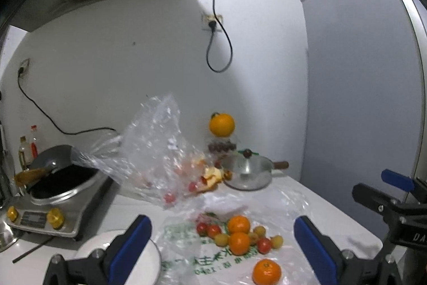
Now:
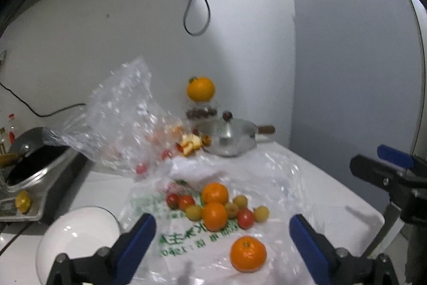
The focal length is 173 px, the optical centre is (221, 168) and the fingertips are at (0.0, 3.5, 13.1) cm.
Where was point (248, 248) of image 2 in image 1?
[267, 268]
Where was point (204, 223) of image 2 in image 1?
[230, 249]
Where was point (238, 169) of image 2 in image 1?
[257, 203]
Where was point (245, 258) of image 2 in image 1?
[265, 276]
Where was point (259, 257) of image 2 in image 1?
[275, 275]
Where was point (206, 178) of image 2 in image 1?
[231, 211]
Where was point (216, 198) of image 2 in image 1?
[240, 228]
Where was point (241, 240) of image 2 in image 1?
[261, 262]
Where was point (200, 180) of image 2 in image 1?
[227, 213]
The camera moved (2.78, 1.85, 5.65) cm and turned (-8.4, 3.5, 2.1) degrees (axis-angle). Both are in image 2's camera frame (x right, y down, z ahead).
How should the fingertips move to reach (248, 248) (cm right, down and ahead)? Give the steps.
In image 1: (267, 268)
Lens distortion: too large to triangulate
Depth ≈ 17.8 cm
Right of the camera ≈ 3.1 cm
Down from the camera ≈ 9.0 cm
From the fingertips = (right, down, depth) - fingertips = (3.1, 9.0, 17.8) - (0.0, 3.5, 13.1) = (3.1, 5.5, 4.7) cm
Between the fingers? no
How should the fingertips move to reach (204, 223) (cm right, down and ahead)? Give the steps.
In image 1: (230, 249)
Lens distortion: too large to triangulate
Depth ≈ 24.0 cm
Right of the camera ≈ -2.4 cm
Down from the camera ≈ 8.0 cm
From the fingertips = (right, down, depth) - fingertips = (-2.4, 8.0, 24.0) - (0.0, 3.5, 13.1) = (-2.4, 4.5, 10.9) cm
Between the fingers? no
